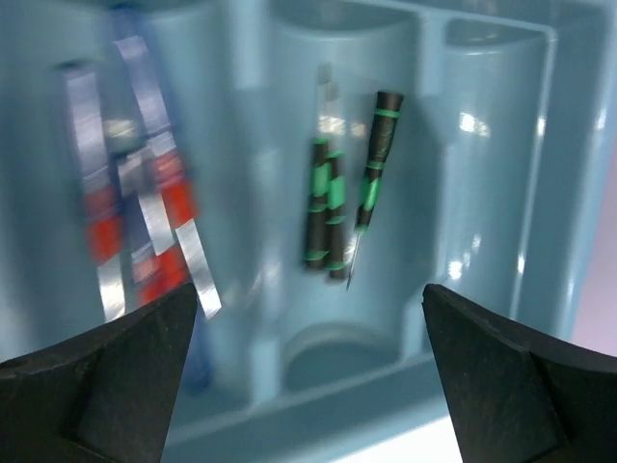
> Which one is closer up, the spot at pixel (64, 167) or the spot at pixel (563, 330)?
spot at pixel (64, 167)
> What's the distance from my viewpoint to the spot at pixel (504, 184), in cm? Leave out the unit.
32.6
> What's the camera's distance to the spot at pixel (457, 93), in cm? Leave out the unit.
29.9
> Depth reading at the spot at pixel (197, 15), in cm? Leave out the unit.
20.3
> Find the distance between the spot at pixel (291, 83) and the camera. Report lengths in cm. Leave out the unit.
24.4
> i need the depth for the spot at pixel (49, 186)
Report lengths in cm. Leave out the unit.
19.2
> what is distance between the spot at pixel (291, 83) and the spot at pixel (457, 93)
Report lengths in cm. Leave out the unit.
14.0
